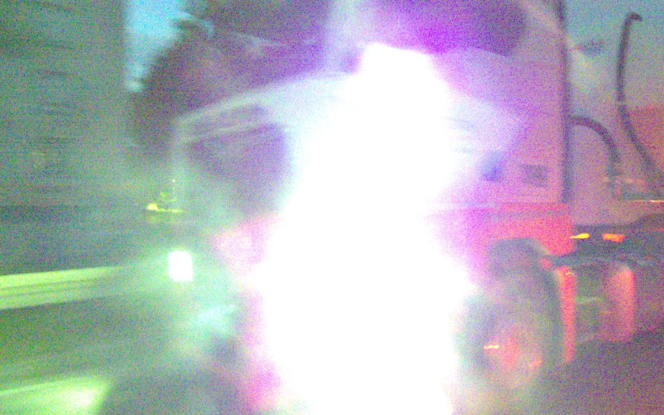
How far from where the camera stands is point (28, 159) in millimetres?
27472

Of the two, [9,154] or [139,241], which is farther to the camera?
[9,154]

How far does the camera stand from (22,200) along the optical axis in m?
24.2

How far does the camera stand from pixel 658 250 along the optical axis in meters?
4.80

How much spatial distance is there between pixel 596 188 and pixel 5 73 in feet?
97.2

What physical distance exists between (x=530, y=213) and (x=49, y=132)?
29.9 meters

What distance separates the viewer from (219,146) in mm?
4326

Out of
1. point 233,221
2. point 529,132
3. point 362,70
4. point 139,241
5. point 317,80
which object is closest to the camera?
point 362,70

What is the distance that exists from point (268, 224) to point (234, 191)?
2.02 feet

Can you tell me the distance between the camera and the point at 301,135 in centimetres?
316

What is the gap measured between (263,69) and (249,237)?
124 cm

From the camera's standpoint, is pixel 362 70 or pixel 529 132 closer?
pixel 362 70

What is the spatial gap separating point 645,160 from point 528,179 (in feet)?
12.8

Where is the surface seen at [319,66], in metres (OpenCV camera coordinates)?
(-0.07, -0.85, 3.11)

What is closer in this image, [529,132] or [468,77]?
[468,77]

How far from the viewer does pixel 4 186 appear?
23.8 meters

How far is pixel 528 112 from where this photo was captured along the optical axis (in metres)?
3.24

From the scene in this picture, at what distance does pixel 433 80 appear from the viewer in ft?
8.97

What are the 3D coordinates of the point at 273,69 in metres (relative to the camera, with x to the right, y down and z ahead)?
(-0.42, -0.97, 3.67)

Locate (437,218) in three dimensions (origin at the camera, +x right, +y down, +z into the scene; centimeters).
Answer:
(60, 6, 279)

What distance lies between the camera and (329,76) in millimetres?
3009

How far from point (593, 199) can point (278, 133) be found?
4.10m

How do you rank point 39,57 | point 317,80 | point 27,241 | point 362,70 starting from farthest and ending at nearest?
point 27,241 > point 39,57 > point 317,80 > point 362,70
